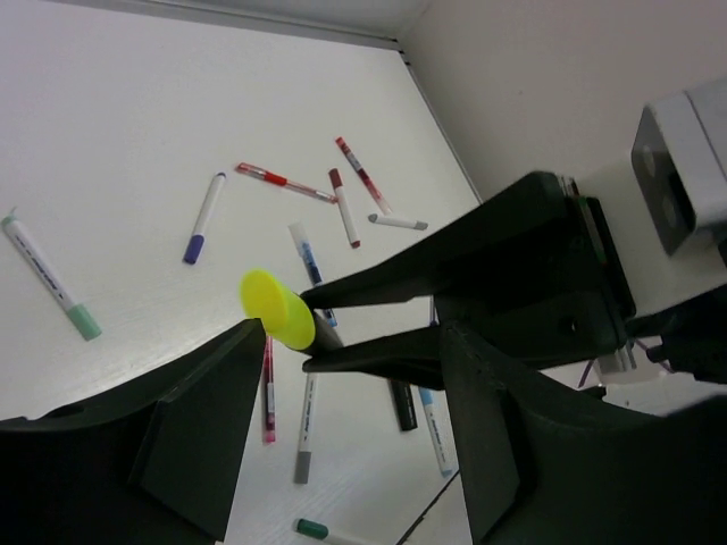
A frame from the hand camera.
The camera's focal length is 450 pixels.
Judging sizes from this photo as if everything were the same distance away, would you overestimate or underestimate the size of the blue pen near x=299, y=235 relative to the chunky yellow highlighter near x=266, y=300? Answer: underestimate
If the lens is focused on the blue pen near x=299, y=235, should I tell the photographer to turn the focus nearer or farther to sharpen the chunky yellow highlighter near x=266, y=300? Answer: nearer
